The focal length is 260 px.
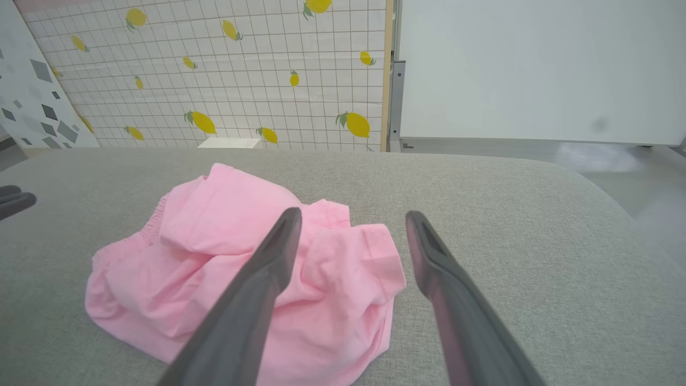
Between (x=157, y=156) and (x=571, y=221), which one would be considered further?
(x=157, y=156)

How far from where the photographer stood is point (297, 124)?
924mm

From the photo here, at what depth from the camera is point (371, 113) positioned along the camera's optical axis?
0.86 metres

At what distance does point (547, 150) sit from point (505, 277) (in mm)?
1053

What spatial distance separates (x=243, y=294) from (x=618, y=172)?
1.46 metres

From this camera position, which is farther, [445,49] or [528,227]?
[445,49]

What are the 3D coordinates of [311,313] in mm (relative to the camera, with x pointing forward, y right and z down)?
(172, -21, 79)

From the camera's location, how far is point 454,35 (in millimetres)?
812

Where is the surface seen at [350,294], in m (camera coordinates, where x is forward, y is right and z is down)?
(0.160, 0.004, 0.062)

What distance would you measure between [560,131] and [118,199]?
1.26 metres

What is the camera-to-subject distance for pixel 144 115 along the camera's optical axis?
0.99 metres

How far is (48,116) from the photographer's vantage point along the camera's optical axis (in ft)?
3.46

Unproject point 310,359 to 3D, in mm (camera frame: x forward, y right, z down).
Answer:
(160, -21, 102)

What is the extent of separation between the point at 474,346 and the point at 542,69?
1074mm

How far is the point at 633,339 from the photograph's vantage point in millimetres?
179

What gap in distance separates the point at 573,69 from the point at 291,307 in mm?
1106

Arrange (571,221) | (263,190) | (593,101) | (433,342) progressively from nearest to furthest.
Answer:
(433,342), (263,190), (571,221), (593,101)

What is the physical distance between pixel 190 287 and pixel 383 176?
258 mm

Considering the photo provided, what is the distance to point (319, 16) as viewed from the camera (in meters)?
0.72

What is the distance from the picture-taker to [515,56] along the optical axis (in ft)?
2.70

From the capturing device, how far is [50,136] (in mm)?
1129

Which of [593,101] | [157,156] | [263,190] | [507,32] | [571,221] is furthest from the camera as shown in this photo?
[593,101]

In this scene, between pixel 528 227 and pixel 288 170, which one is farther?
pixel 288 170
